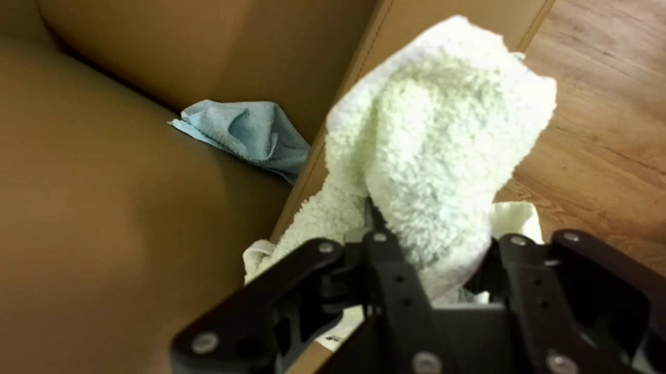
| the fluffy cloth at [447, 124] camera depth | 128 millimetres |
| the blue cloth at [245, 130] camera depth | 527 millimetres |
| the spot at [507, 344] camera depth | 85 millimetres |
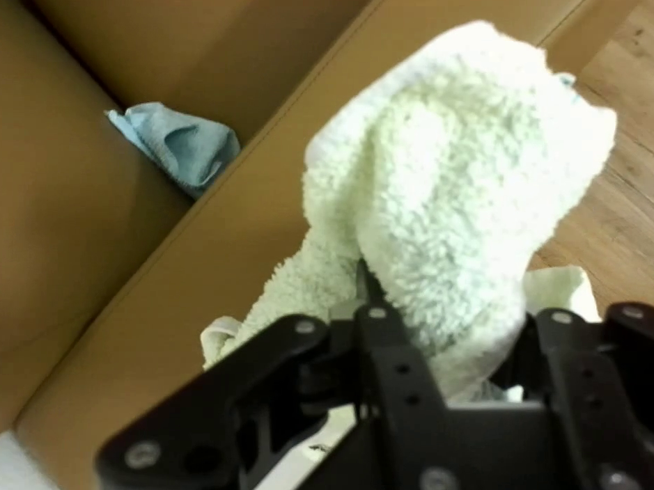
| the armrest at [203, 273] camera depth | 357 millimetres |
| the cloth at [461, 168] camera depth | 129 millimetres |
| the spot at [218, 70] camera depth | 624 millimetres |
